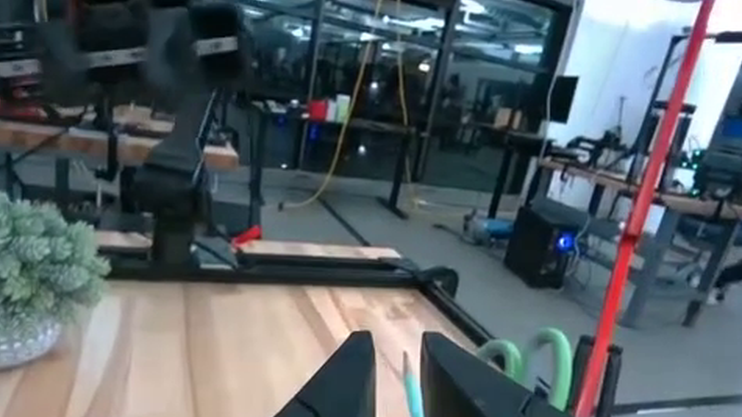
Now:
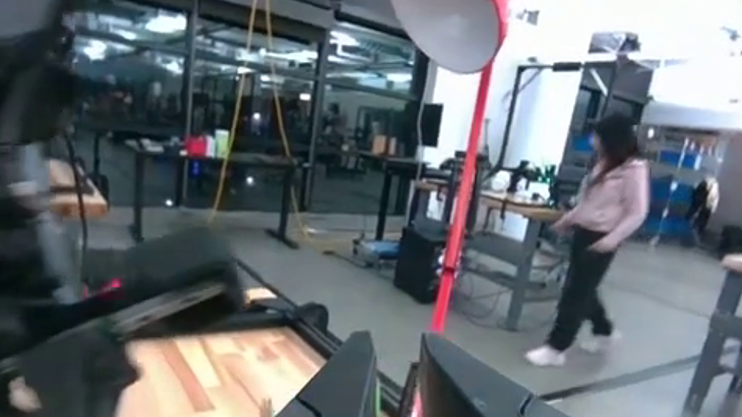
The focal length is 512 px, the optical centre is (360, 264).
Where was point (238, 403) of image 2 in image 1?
hidden
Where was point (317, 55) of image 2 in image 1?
[444, 23]
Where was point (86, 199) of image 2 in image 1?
[218, 150]
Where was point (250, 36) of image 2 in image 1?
[380, 2]
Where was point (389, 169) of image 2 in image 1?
[511, 144]
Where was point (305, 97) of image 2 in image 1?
[424, 67]
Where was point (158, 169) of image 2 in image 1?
[278, 131]
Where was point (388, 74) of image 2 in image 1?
[515, 44]
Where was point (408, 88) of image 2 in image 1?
[537, 60]
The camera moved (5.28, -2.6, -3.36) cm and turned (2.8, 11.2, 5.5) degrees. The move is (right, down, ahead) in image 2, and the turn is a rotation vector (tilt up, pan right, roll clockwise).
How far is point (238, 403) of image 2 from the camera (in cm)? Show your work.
Match in image 1: hidden, so can't triangulate
Estimated depth ~ 59.1 cm
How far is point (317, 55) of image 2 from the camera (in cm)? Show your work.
Match in image 1: (444, 23)
Lens distortion: small
With the camera's turn undone = (444, 23) rotated by (-2.8, -11.2, -5.5) degrees = (321, 53)
Shift in x = 321 - 317 = 4 px, too small to triangulate
Estimated depth ~ 484.8 cm
